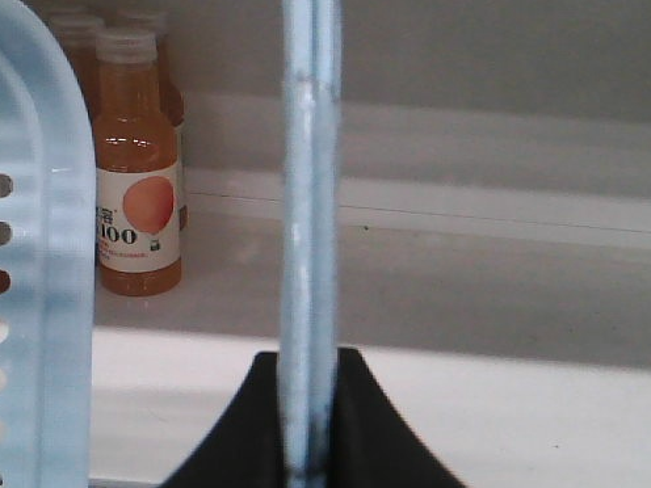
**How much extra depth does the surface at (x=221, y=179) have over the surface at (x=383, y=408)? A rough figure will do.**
Roughly 53cm

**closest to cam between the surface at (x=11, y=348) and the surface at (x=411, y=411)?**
The surface at (x=11, y=348)

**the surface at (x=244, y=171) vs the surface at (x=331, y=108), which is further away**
The surface at (x=244, y=171)

